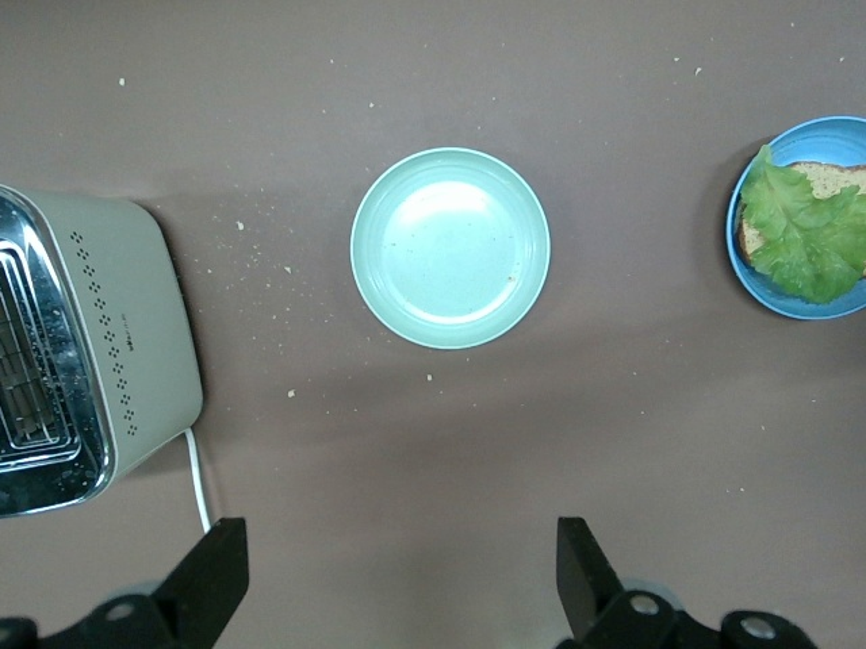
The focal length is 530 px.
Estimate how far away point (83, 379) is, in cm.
38.4
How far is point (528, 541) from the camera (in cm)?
60.2
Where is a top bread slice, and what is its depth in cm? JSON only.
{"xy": [828, 179], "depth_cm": 52.2}
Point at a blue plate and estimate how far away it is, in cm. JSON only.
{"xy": [449, 233], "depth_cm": 53.5}
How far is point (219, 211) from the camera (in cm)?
53.5
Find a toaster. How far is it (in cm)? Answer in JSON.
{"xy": [100, 384], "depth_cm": 39.4}
